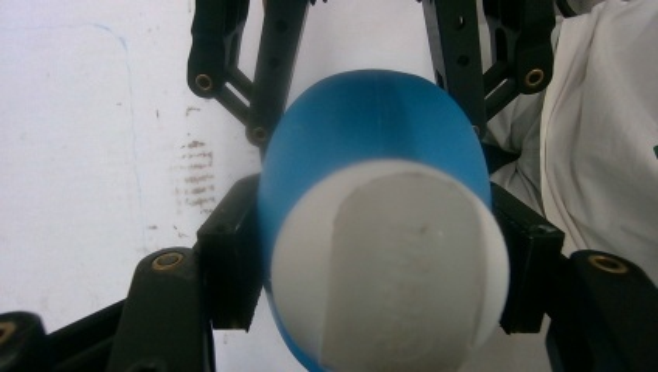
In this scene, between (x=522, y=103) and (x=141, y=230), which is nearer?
(x=141, y=230)

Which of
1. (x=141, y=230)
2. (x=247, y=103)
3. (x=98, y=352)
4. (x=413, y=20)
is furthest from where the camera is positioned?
(x=141, y=230)

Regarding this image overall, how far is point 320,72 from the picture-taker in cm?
31.8

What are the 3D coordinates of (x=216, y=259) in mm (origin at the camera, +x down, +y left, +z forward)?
(16, 25, 75)

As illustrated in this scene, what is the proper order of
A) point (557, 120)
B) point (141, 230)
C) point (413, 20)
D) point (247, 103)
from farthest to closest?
point (557, 120)
point (141, 230)
point (413, 20)
point (247, 103)

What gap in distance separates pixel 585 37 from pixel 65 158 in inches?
23.06

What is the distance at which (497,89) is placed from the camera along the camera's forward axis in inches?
4.25

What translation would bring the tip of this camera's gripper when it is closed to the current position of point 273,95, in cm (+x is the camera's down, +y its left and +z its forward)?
(-3.5, 2.7, -1.0)

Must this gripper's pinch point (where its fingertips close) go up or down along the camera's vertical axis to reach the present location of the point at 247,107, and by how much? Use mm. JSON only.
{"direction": "up", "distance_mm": 34}

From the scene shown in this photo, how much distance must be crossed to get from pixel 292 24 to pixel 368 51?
26.2 cm

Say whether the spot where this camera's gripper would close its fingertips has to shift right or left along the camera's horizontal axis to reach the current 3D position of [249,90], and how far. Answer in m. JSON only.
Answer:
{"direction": "left", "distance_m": 0.036}

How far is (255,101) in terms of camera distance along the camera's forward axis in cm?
10.4

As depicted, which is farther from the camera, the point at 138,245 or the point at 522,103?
the point at 522,103

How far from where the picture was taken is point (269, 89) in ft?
0.33

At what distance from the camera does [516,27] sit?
0.296ft

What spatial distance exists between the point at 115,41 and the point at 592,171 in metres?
0.51

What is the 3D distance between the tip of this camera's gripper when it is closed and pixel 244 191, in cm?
3.9

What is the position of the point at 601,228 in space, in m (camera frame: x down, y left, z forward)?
(0.049, -0.315, 0.387)

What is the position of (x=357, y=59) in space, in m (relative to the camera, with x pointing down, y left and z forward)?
(-0.119, -0.027, 0.317)

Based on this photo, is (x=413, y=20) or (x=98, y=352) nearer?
(x=98, y=352)

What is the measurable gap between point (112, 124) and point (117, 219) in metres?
0.09

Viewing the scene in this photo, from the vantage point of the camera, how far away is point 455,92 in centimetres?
10.1

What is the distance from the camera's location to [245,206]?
8.4 centimetres

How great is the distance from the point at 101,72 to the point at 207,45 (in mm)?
305

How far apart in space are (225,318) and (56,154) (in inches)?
14.15

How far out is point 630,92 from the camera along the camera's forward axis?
348mm

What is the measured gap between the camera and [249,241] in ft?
0.27
